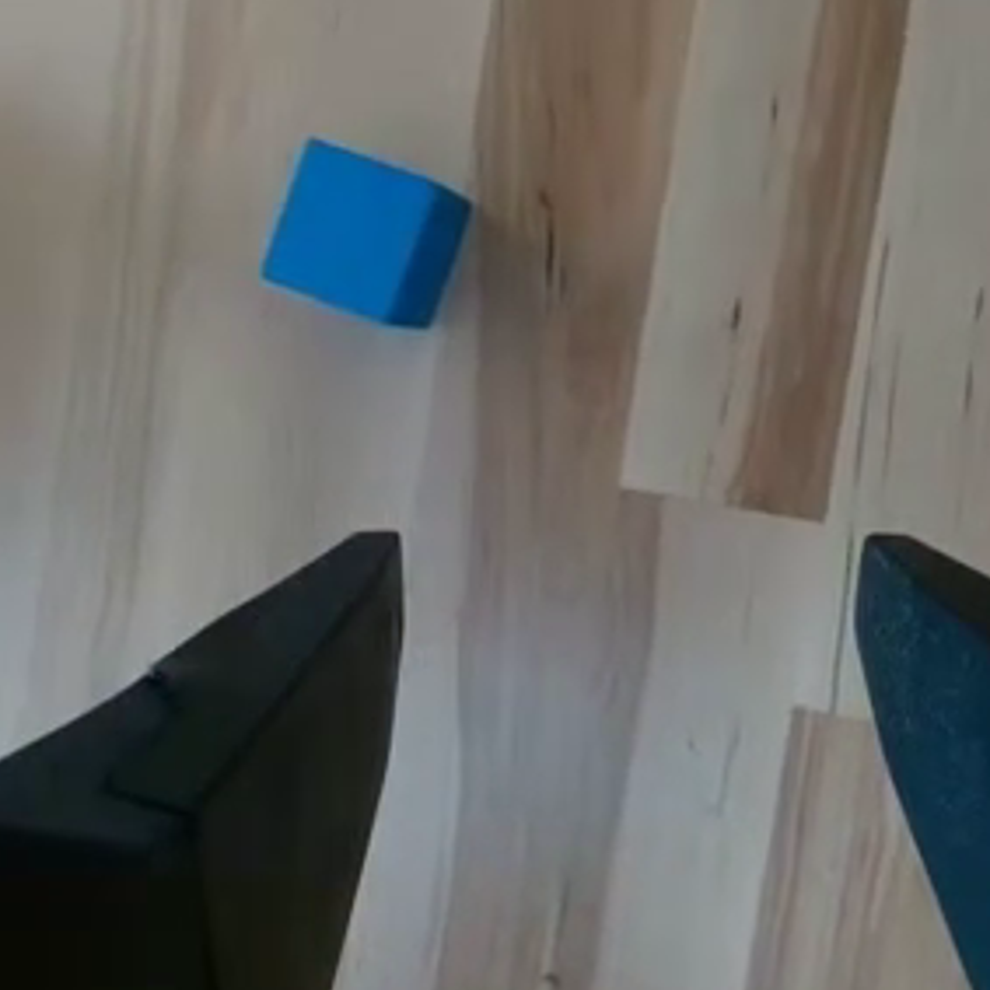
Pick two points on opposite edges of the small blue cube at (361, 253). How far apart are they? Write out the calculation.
Physical size ≈ 3.0 cm
Opposite edges: (342, 309), (392, 164)
Apparent size = √((392 - 342)² + (309 - 164)²) = 153 px
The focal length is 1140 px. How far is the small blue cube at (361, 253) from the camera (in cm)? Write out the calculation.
Depth = focal length × physical size / apparent size = 1140 × 3.0 / 153 = 22.4 cm
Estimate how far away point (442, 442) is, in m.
0.254
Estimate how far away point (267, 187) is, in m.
0.260
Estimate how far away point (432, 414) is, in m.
0.255
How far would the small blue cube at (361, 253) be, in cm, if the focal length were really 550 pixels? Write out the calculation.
Depth = focal length × physical size / apparent size = 550 × 3.0 / 153 = 10.8 cm
